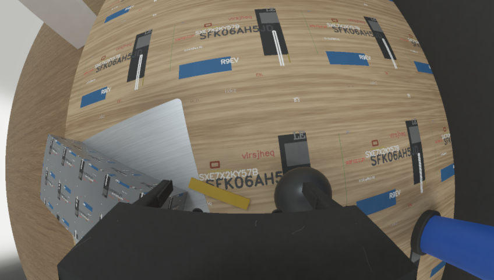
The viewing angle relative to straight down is 9 degrees.
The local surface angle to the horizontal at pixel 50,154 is 0 degrees.
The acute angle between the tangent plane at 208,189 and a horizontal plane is 0 degrees.
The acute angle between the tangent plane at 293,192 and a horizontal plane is 36 degrees.
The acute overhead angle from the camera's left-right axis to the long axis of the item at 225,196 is 19 degrees.
